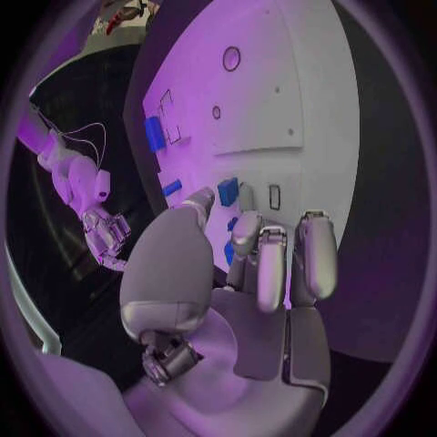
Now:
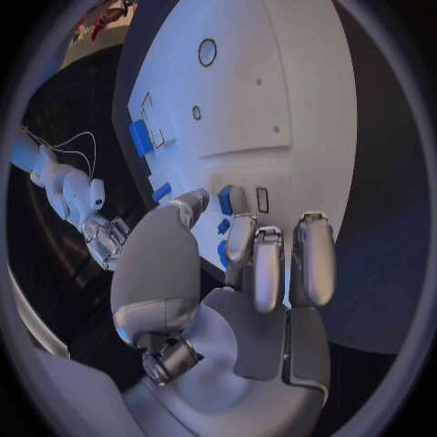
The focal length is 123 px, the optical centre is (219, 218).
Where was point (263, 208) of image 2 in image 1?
[275, 206]
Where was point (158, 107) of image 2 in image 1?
[177, 104]
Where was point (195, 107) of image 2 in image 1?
[215, 107]
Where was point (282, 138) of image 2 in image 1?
[296, 140]
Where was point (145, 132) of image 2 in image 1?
[159, 128]
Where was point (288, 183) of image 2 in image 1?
[299, 182]
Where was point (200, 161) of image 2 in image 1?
[215, 159]
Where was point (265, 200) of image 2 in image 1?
[277, 198]
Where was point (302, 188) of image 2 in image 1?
[311, 186]
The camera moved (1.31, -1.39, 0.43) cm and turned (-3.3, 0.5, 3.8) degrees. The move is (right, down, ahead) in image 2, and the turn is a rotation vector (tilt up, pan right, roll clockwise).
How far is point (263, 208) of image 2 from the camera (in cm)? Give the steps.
In image 1: (275, 206)
Lens distortion: small
Without the rotation = (275, 206) rotated by (3.3, -0.5, -3.8) degrees = (273, 195)
Parallax in y = 195 − 208 = -13 px
Pixels from centre = 195 − 218 = -23 px
Depth = (focal length × move down − pixels from centre × move ahead) / parallax = (123 × (-1.39) − (-23) × 0.43) / (-13) = (-170.97 − (-9.89)) / (-13) = -161.08 / (-13) = 12.4 cm
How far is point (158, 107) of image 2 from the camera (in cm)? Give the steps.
In image 1: (177, 104)
Lens distortion: too large to triangulate
Depth ≈ 13.1 cm
